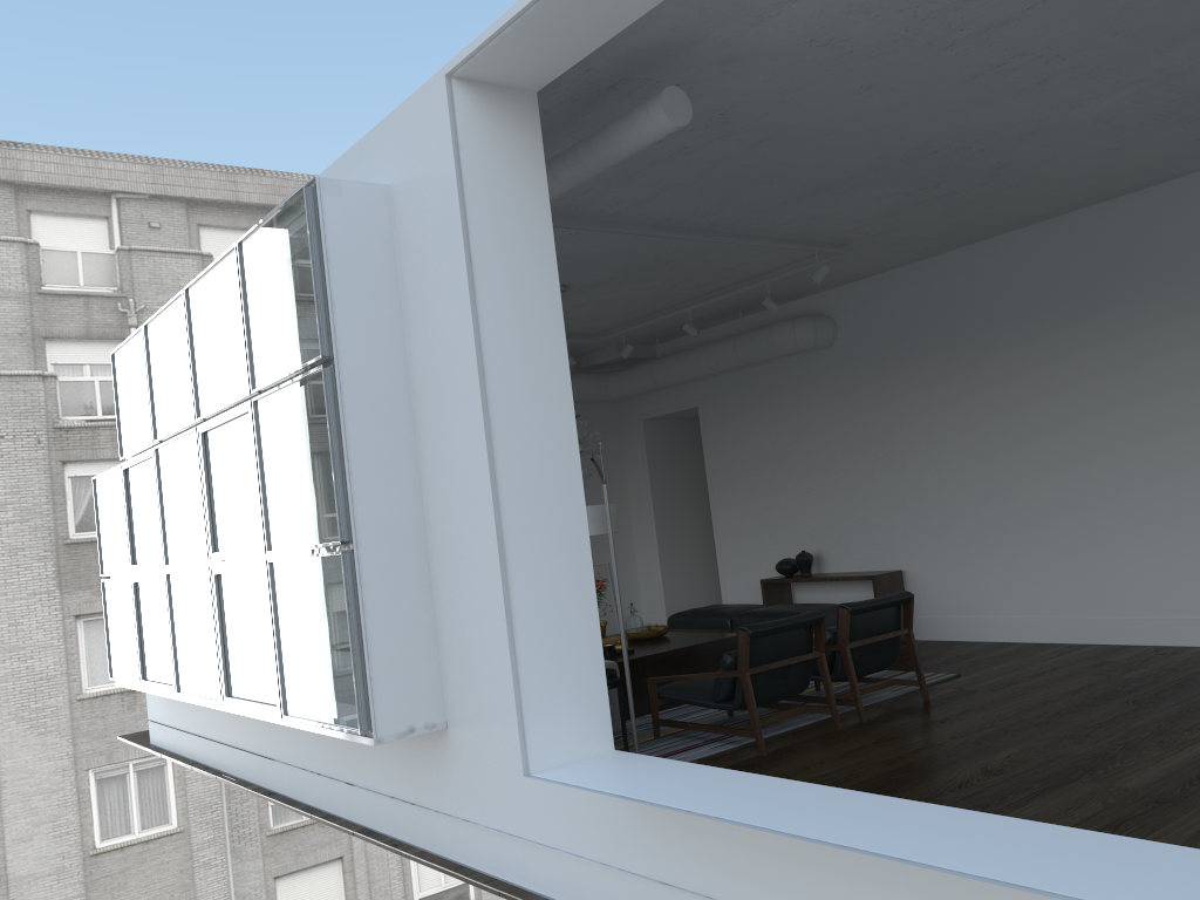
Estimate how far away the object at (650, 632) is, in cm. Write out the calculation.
Endpoints: (626, 636), (669, 629)
Physical span: about 34.2 cm
Span in the image = sqrt((669 - 626)^2 + (636 - 629)^2) = 44 px
Focal length: about 1040 px
Depth = focal length * physical span / span in the image = 1040 * 34.2 / 44 = 808.4 cm
